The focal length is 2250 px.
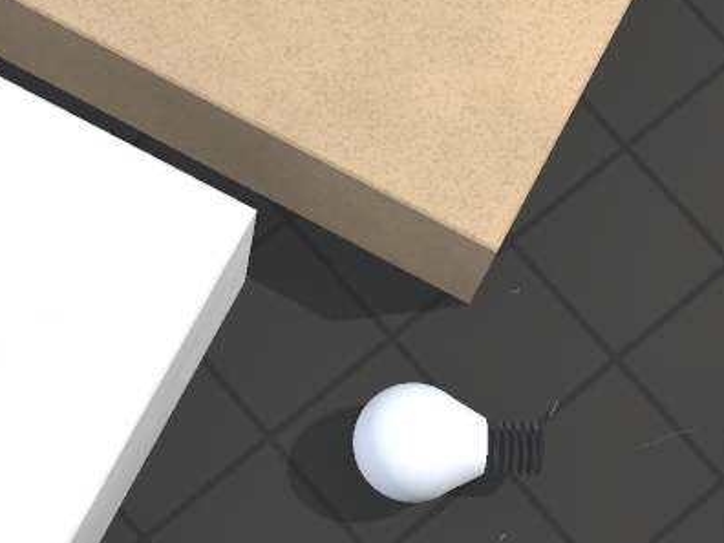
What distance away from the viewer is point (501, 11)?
0.55 metres

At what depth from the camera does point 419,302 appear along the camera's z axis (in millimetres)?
578

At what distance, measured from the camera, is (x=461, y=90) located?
545mm

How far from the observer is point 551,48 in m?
0.55

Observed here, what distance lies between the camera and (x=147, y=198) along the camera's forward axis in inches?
20.30

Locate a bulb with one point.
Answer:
(437,443)

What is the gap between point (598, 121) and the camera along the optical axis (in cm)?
59.7

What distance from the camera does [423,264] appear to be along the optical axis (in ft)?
1.86

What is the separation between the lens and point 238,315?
0.57m
